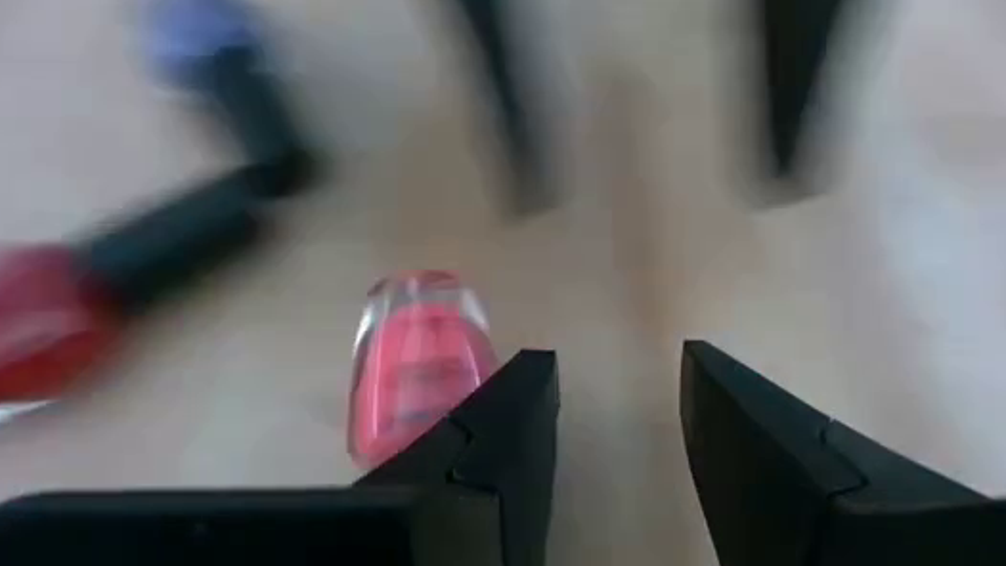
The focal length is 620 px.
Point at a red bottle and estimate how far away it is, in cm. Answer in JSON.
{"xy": [425, 358], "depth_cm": 10.6}
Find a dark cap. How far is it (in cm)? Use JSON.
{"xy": [165, 245], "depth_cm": 11.7}
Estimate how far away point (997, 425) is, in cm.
13.1
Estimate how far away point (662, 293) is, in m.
0.134
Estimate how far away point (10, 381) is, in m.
0.101
